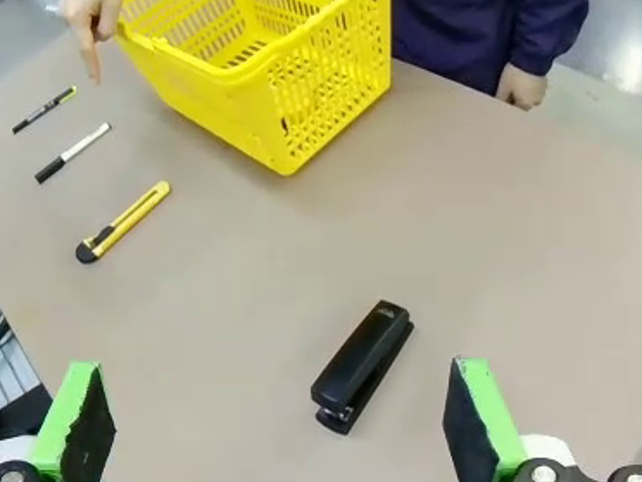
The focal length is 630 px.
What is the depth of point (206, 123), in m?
0.791
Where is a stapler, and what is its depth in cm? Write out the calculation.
Location: (361, 367)
Opposite edges: (321, 421), (398, 306)
Apparent size = sqrt((398 - 321)**2 + (421 - 306)**2) = 138 px
Real size ~ 11.9 cm
Distance from the camera = focal length * real size / apparent size = 630 * 11.9 / 138 = 54.3 cm
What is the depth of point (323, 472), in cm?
48.5
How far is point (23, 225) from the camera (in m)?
0.826
